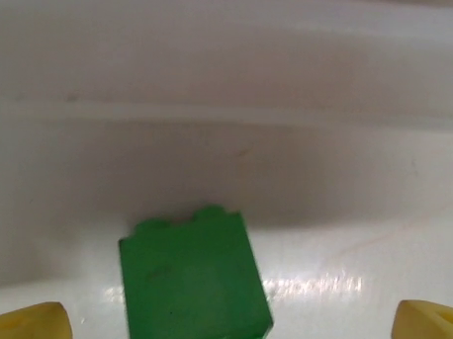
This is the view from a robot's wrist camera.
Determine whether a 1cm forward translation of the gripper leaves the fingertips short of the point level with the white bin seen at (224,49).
Yes.
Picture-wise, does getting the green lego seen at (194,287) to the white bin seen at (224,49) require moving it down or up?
Up.
